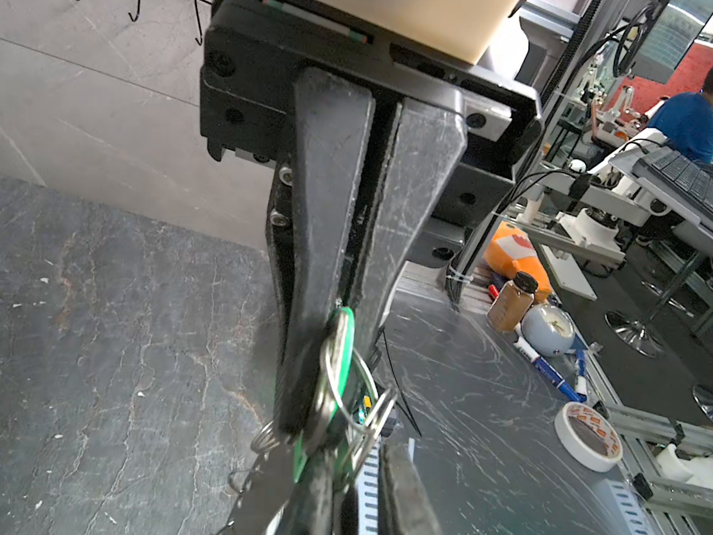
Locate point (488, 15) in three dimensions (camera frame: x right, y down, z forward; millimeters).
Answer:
(34, -62, 107)

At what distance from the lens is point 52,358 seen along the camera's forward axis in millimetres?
484

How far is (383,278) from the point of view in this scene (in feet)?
0.33

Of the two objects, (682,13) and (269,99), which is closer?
(269,99)

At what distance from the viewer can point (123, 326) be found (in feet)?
1.79

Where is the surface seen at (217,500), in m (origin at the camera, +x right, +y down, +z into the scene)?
(-0.135, 0.208, 0.440)

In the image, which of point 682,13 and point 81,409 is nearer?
point 81,409

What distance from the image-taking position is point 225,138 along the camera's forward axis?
13.9 cm

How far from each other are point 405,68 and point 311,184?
43 mm

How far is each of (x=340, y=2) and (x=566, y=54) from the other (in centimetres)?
62.5

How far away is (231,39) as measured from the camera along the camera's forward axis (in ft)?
0.34

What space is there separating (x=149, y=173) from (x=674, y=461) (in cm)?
93.7

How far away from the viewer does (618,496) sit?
61.5 cm

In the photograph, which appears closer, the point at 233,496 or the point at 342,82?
the point at 342,82

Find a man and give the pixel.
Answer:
(693, 117)

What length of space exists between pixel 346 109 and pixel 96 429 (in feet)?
1.54

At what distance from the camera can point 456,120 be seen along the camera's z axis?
4.32 inches

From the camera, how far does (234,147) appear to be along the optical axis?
0.459 ft
